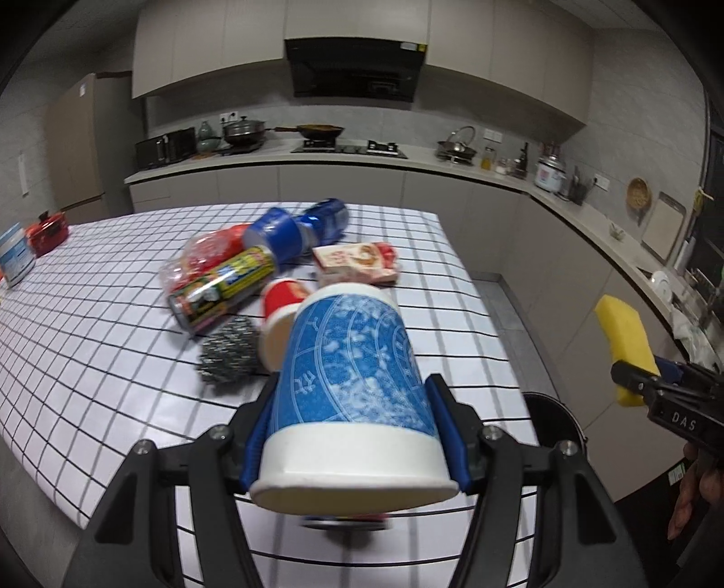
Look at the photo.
Operator: Guess how far the steel scourer at (226, 348) is from the lens.
[A] 12.8 in
[B] 8.3 in
Robot: [B] 8.3 in
Operator: Is the blue can at (324, 217) further away from the camera than the red paper cup at (283, 311)?
[A] No
[B] Yes
Robot: [B] Yes
Operator: How far away does the red plastic bag at (203, 253) sit from the point where this was shot?
[A] 28.3 in
[B] 18.7 in
[C] 42.8 in
[D] 12.3 in
Robot: [D] 12.3 in
Operator: Tell me the distance between the red plastic bag at (203, 253) and the blue can at (324, 217).
[A] 7.1 in
[B] 14.8 in
Robot: [A] 7.1 in
Operator: How far off is the spot at pixel (317, 331) from whoever took this picture?
[A] 13.5 in
[B] 2.0 in
[C] 3.8 in
[D] 7.2 in
Robot: [C] 3.8 in
Operator: How far apart are the spot at pixel (461, 309) and the red paper cup at (283, 311) in real space, point to point?
[A] 2.5 in
[B] 4.8 in
[C] 9.1 in
[D] 1.3 in
Robot: [C] 9.1 in
